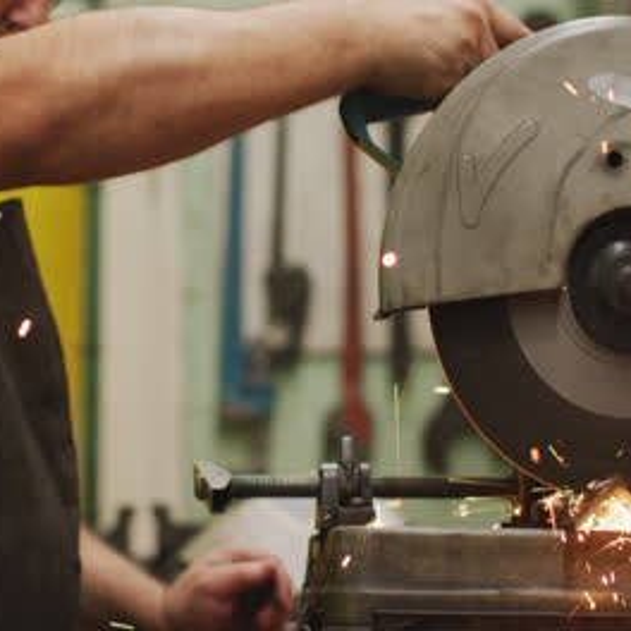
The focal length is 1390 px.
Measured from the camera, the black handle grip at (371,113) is 4.3ft away.
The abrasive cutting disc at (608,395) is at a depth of 4.0ft.
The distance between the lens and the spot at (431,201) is 4.0ft.
